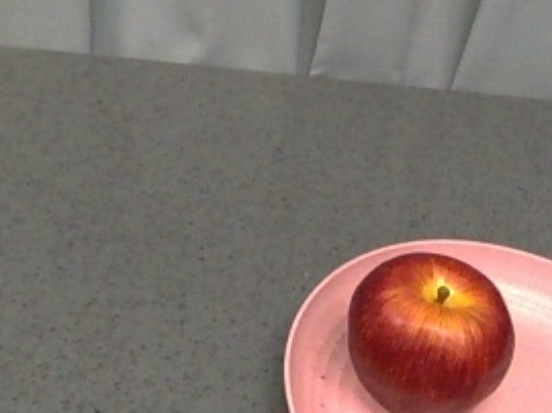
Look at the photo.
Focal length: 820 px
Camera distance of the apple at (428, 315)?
That's 38.4 centimeters.
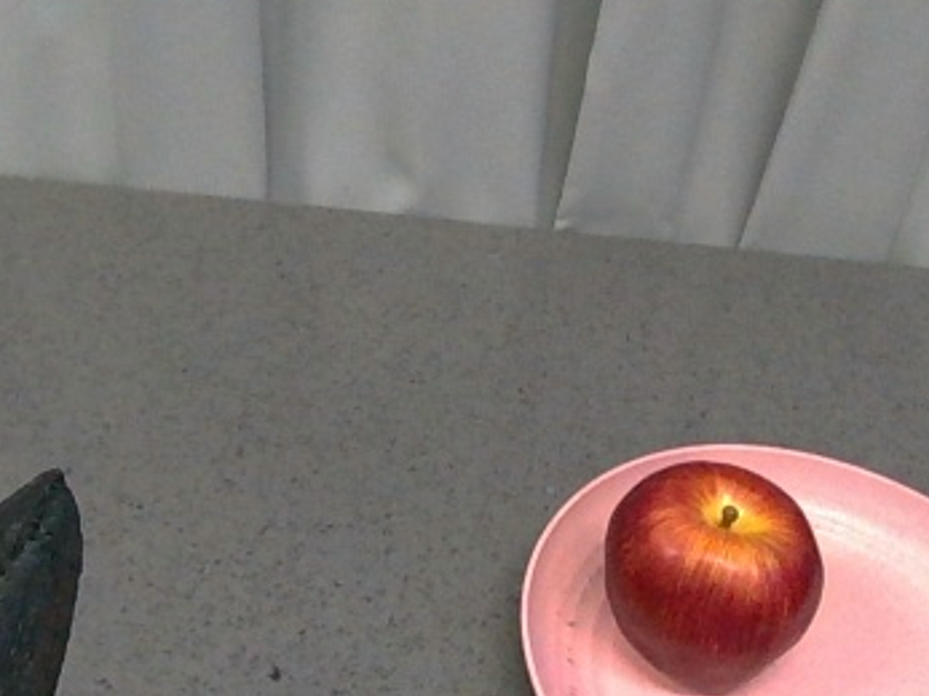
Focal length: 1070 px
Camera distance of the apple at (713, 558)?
That's 38.1 centimeters.
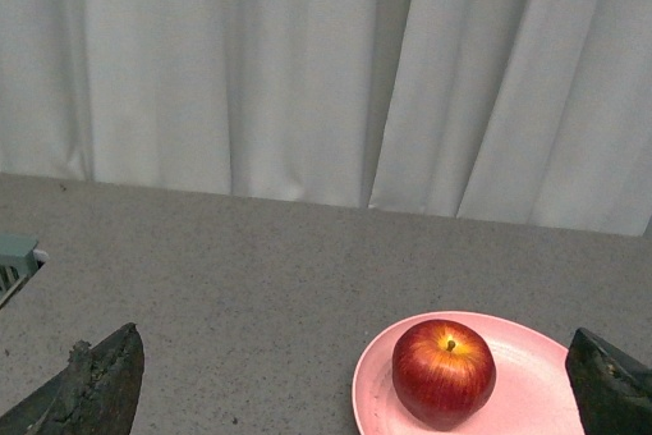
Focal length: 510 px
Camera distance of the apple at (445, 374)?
That's 37.8 centimeters.
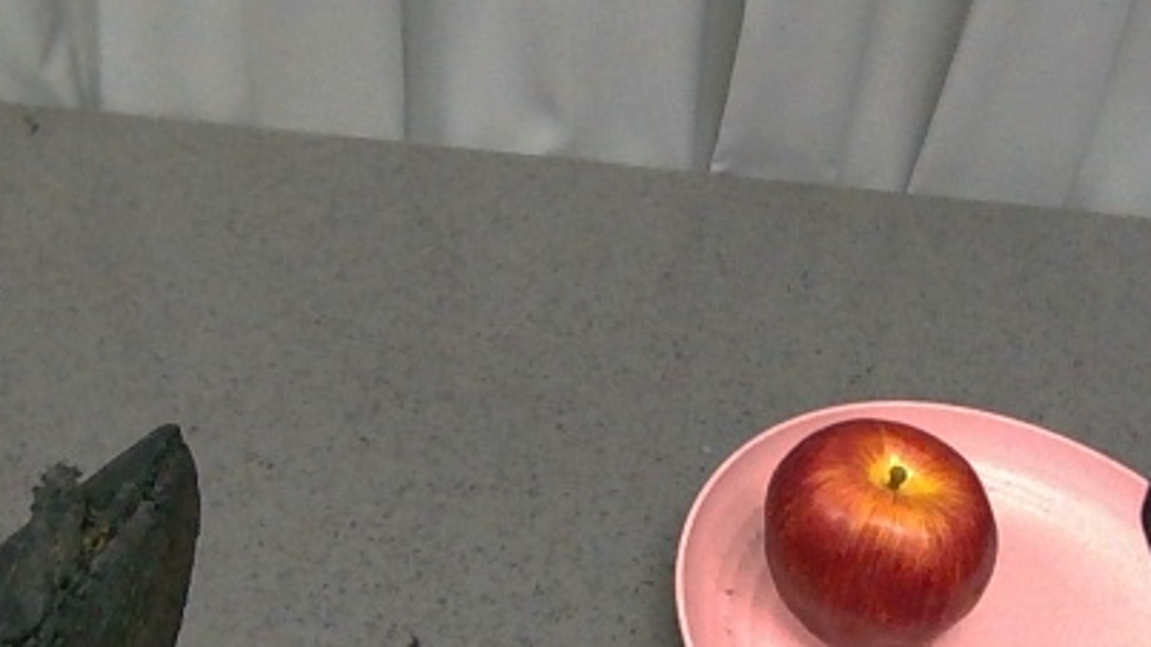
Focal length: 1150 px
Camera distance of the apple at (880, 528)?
That's 38.3 centimeters.
